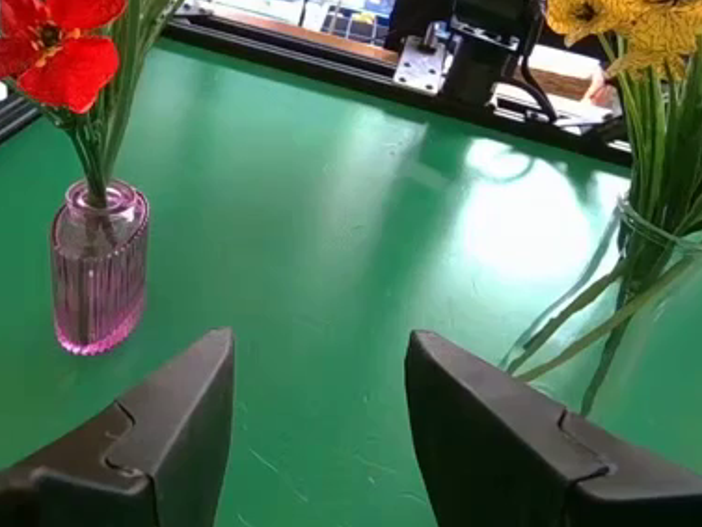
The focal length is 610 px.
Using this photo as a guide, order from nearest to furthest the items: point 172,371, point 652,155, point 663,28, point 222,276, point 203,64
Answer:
1. point 172,371
2. point 663,28
3. point 652,155
4. point 222,276
5. point 203,64

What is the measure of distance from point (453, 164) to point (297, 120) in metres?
0.155

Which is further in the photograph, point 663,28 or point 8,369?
point 8,369

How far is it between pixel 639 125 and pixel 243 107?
0.408 metres

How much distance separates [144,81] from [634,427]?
0.497m

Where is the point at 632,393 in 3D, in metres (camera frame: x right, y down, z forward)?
(0.167, 0.079, 0.391)

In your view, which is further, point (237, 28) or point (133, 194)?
point (237, 28)

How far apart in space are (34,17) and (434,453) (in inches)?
6.01

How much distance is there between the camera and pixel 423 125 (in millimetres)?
643

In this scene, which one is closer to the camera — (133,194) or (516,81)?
(133,194)

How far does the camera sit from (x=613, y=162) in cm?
68.6

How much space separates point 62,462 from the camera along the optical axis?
0.188ft

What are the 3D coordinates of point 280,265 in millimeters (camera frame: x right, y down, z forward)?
(-48, 1, 401)

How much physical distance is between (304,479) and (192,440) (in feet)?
0.749

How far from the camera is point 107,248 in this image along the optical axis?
10.73 inches

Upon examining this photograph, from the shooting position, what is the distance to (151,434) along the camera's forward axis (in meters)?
0.065

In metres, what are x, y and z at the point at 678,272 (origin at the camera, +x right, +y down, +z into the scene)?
(0.134, 0.004, 0.269)

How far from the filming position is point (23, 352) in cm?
29.3

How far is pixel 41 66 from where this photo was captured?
0.533ft

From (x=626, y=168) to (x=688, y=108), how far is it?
19.09 inches

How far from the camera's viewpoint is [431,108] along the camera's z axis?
685mm

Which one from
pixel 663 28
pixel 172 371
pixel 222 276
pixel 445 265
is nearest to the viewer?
pixel 172 371

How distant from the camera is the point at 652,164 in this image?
0.826ft
